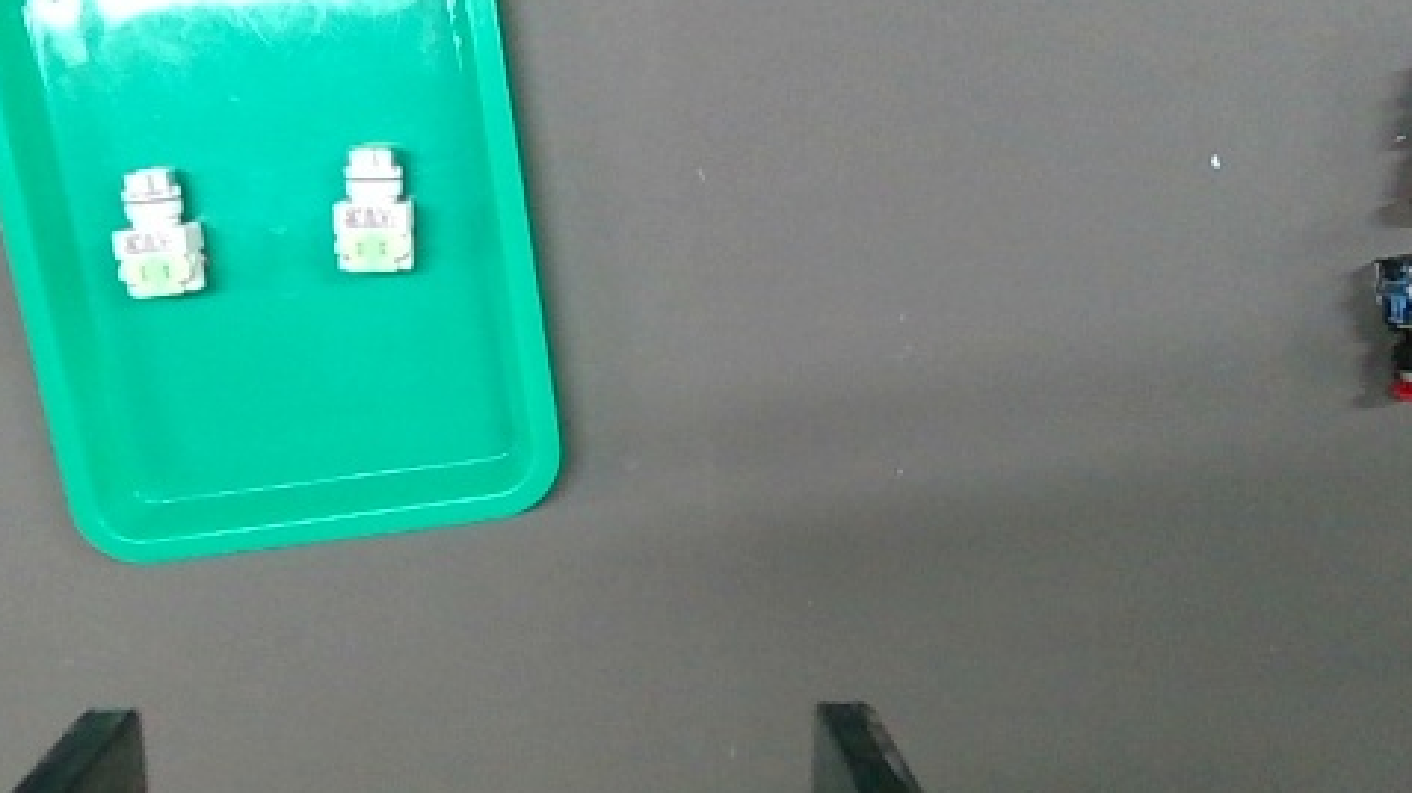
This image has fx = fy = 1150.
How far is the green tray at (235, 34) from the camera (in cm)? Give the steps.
Physical size ≈ 26.2 cm
Edge pixels: (11, 255), (520, 176)
Size in pixels = √((520 − 11)² + (255 − 176)²) = 515 px
Distance from the camera = focal length × physical size ÷ size in pixels = 1150 × 26.2 ÷ 515 = 58.5 cm
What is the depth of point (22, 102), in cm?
57.7
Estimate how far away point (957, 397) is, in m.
0.620
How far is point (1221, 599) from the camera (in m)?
0.644
